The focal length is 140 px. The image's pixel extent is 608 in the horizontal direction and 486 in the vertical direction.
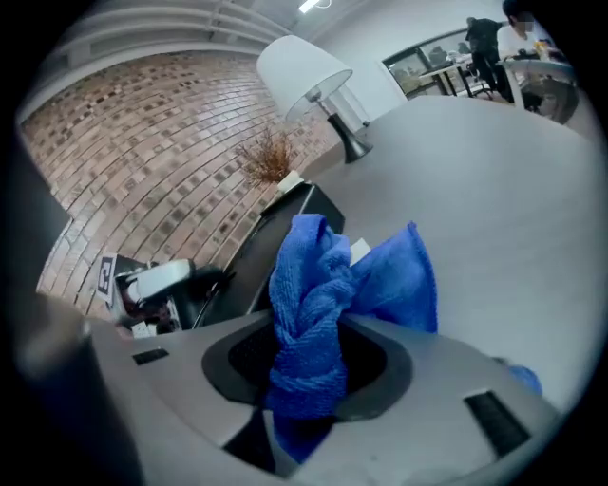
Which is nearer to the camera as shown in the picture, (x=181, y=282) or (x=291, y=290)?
(x=291, y=290)

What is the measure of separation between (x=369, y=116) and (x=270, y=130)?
8.746 ft

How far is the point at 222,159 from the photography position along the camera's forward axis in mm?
616

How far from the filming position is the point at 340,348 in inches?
3.32

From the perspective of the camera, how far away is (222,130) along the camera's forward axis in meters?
0.63

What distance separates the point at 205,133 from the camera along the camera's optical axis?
56.2 cm

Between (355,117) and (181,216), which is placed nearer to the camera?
(181,216)

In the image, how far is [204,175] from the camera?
54.6 cm

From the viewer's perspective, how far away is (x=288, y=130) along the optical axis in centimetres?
103.7

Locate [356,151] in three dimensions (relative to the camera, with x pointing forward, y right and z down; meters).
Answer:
(0.341, 0.141, -0.246)

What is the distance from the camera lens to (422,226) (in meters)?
0.12

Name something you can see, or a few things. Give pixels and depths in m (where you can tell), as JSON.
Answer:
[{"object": "tray", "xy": [253, 256]}, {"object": "cloth", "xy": [313, 285], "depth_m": 0.097}]

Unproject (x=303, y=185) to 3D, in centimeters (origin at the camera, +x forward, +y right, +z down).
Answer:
(18.9, -0.2, -7.7)

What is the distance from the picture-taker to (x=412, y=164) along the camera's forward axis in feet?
0.59

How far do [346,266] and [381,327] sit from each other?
49 mm

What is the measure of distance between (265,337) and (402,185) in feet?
0.76

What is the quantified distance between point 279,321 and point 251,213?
0.68 m

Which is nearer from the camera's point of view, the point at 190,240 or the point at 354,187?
the point at 354,187
